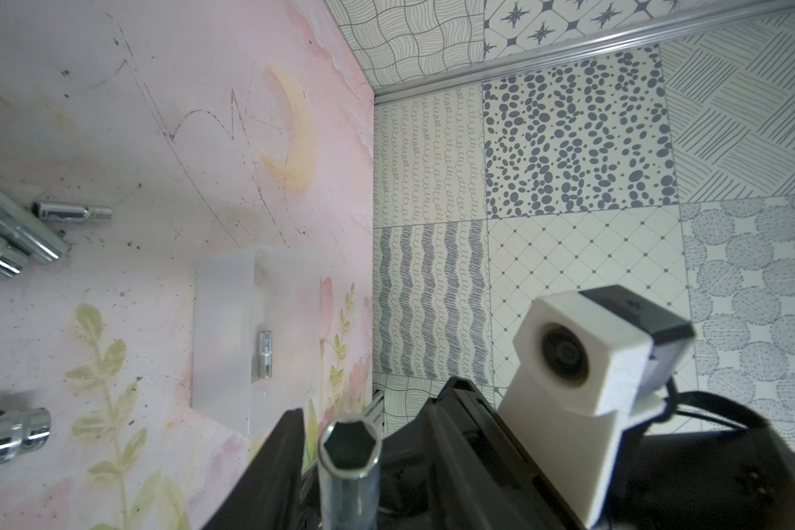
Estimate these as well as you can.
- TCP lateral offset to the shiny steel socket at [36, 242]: 18cm to the left
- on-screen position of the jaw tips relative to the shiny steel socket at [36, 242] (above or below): below
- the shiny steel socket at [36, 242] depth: 17cm
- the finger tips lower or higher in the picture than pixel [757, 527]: higher
